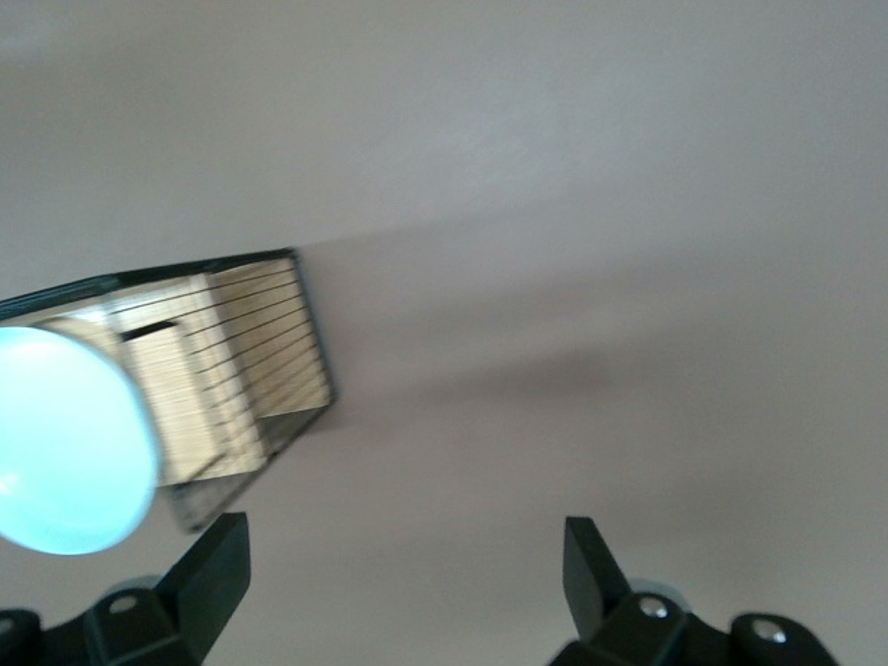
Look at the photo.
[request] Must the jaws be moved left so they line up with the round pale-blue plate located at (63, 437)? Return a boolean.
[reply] true
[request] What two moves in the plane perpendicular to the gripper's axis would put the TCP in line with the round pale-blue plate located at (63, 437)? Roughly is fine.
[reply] left 29 centimetres / down 5 centimetres
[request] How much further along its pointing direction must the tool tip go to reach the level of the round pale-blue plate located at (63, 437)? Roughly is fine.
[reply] ~25 centimetres
